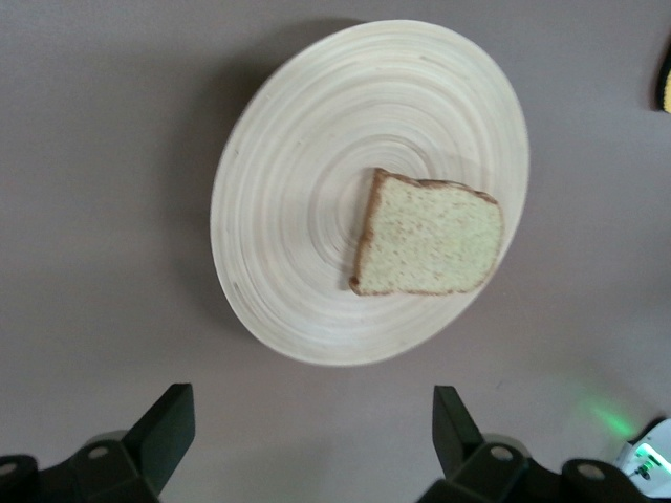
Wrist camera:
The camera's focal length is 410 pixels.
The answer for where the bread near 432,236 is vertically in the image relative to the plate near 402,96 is down.
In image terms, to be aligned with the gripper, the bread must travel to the left.
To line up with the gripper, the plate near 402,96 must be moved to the left in this image.
